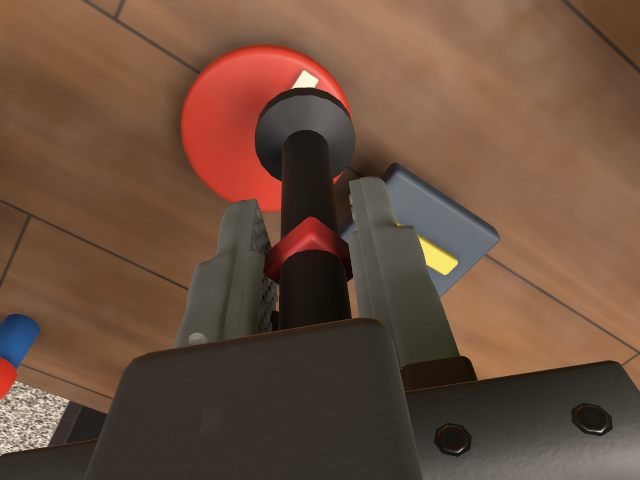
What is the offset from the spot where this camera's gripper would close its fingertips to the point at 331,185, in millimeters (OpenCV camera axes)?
(6, -13, 5)

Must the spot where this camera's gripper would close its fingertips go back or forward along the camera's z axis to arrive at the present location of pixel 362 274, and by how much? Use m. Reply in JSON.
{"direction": "back", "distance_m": 0.046}

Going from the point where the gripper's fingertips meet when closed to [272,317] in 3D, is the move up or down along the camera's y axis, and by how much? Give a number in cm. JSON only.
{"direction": "down", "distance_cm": 2.6}

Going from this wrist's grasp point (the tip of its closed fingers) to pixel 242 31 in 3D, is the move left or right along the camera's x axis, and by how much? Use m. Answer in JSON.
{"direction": "left", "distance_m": 0.038}

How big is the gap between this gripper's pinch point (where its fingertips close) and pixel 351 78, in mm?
148

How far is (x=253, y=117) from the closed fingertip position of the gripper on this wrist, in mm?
119

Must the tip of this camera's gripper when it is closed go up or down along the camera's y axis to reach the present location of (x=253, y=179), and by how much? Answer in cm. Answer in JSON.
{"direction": "up", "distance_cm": 2.9}

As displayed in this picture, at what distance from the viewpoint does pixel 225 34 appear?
0.263m

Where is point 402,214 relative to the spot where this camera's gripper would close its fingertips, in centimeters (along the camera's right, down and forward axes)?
(4.8, -0.9, 11.2)

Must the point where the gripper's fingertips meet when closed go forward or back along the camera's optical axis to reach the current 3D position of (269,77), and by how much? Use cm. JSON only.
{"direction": "forward", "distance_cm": 8.8}

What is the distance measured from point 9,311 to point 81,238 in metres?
0.092

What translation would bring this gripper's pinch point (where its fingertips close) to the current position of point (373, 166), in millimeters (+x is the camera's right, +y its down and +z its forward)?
(36, -41, 149)

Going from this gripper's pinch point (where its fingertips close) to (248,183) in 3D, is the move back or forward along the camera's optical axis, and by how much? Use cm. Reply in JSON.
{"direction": "forward", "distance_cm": 11.9}

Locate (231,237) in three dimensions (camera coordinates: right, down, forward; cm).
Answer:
(-2.4, -0.1, 13.4)

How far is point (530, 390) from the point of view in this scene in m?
0.069

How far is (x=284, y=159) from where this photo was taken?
0.582 ft

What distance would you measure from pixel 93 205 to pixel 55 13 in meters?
0.113

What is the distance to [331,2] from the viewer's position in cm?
25.6

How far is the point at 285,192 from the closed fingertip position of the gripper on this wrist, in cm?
1.4

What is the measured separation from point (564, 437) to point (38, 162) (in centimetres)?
31.8
